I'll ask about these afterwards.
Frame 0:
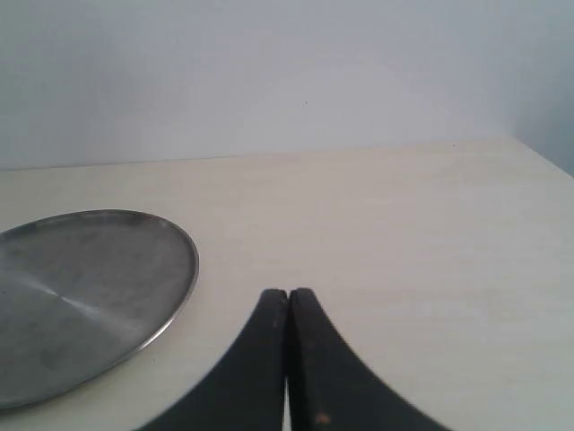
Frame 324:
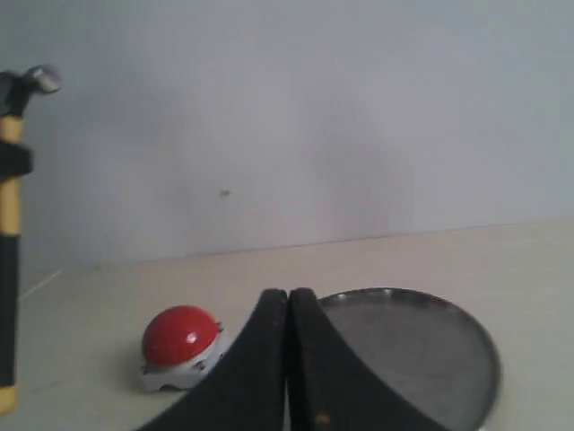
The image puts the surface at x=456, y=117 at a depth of 650 millimetres.
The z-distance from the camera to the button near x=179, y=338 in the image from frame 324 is 491 millimetres.
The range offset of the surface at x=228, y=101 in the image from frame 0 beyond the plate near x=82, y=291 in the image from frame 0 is 243 millimetres.
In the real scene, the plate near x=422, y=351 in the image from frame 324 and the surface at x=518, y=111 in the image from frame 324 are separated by 365 millimetres, point to point.
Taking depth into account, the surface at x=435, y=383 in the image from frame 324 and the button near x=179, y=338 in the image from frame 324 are 269 millimetres apart.
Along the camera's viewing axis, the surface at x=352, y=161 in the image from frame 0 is 700 millimetres out.
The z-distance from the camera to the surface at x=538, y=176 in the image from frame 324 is 649 millimetres.
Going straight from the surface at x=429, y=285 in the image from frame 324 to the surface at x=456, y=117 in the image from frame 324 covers 250 millimetres.
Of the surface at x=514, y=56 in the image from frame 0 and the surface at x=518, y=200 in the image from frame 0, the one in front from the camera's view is the surface at x=518, y=200 in the image from frame 0.
